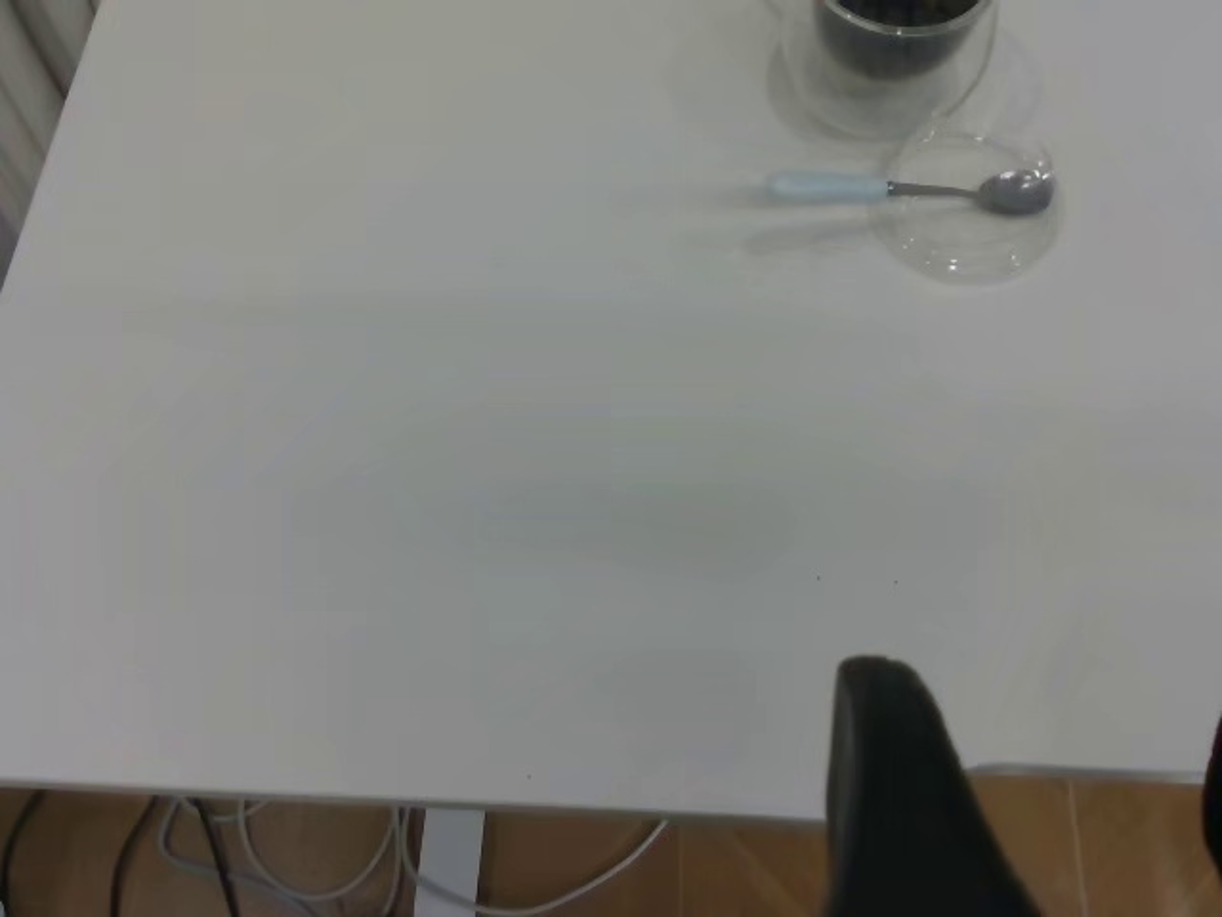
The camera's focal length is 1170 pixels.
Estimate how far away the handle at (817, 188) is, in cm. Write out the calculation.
Actual size ~ 5.8 cm
Edge pixels: (768, 188), (888, 188)
Size in pixels = 888 - 768 = 120 px
Depth = focal length * actual size / size in pixels = 1170 * 5.8 / 120 = 56.5 cm
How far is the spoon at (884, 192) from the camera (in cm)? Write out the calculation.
Actual size ~ 13.4 cm
Edge pixels: (770, 192), (1053, 192)
Size in pixels = 1053 - 770 = 283 px
Depth = focal length * actual size / size in pixels = 1170 * 13.4 / 283 = 55.4 cm
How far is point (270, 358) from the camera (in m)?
0.54
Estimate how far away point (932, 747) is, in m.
0.10
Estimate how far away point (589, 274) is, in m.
0.56
